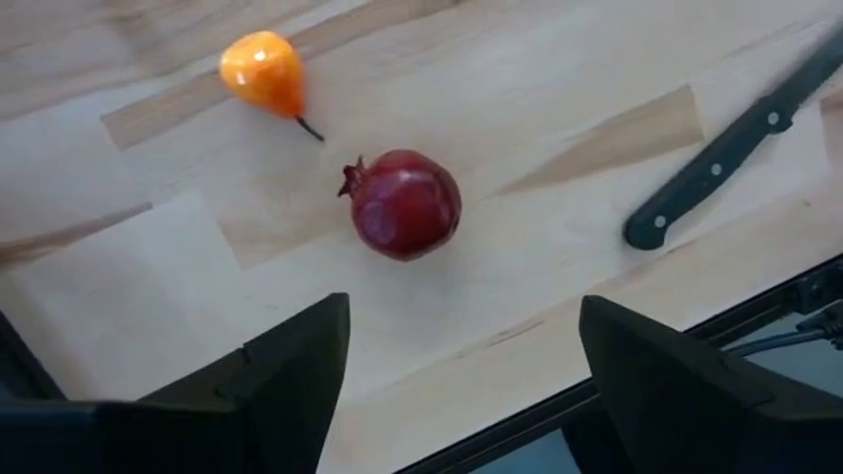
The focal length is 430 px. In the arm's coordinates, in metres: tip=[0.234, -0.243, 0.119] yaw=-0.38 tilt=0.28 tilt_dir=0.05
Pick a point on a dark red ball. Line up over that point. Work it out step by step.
Dark red ball: pixel (403, 204)
Spot straight below the gripper: (407, 249)
Gap right in the picture ≈ -0.001 m
Gap up in the picture ≈ 0.019 m
Picture right, in the arm's axes = (cos(yaw), sin(yaw)) = (cos(-0.38), sin(-0.38)) = (0.929, -0.371)
Picture up, in the arm's axes = (-sin(yaw), cos(yaw)) = (0.371, 0.929)
Move = gap right × picture right + gap up × picture up = -0.001 × (0.929, -0.371) + 0.019 × (0.371, 0.929) = (0.006, 0.018) m
Goal = tip + move = (0.234, -0.243) + (0.006, 0.018) = (0.240, -0.225) m
Length of the move = √(0.006² + 0.018²) = 0.019 m
Lined up before the move (within 0.02 m)? 0.019 < 0.02, so yes
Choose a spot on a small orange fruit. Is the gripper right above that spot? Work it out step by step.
Small orange fruit: pixel (264, 73)
Spot straight below the gripper: (407, 249)
Gap right in the picture ≈ -0.052 m
Gap up in the picture ≈ 0.071 m
Picture right, in the arm's axes = (cos(yaw), sin(yaw)) = (cos(-0.38), sin(-0.38)) = (0.929, -0.371)
Picture up, in the arm's axes = (-sin(yaw), cos(yaw)) = (0.371, 0.929)
Move = gap right × picture right + gap up × picture up = -0.052 × (0.929, -0.371) + 0.071 × (0.371, 0.929) = (-0.022, 0.085) m
Goal = tip + move = (0.234, -0.243) + (-0.022, 0.085) = (0.212, -0.158) m
Length of the move = √((-0.022)² + 0.085²) = 0.088 m
Lined up (within 0.02 m)? 0.088 ≥ 0.02, so no
